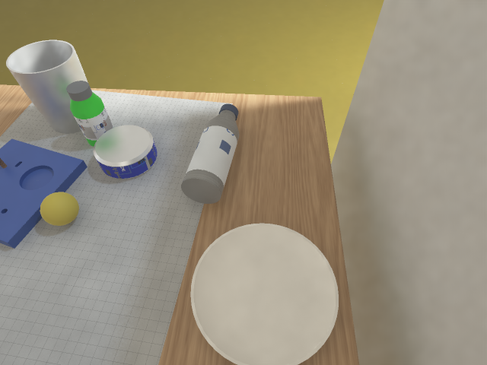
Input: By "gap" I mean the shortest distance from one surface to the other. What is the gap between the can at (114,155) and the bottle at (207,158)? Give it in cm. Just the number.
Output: 6.4
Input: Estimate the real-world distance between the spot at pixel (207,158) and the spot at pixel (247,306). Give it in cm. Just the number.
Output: 18.7
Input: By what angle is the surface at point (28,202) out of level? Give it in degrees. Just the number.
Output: 0
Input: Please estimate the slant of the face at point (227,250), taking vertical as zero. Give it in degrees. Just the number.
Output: 75
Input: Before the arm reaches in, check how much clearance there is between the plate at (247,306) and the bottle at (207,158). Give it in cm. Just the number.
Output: 4.6
